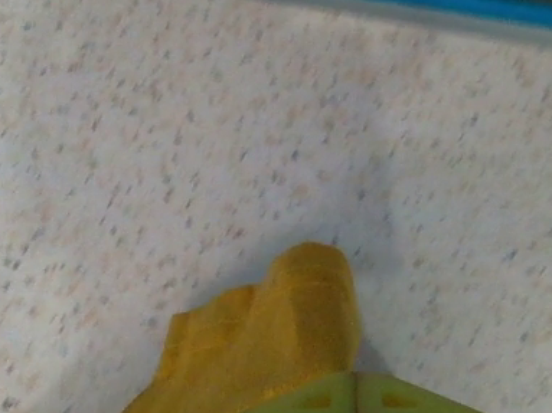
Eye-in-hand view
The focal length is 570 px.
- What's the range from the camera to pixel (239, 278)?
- 7.8 inches.
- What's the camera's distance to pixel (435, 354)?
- 7.1 inches.
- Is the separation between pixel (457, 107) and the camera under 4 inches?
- No.
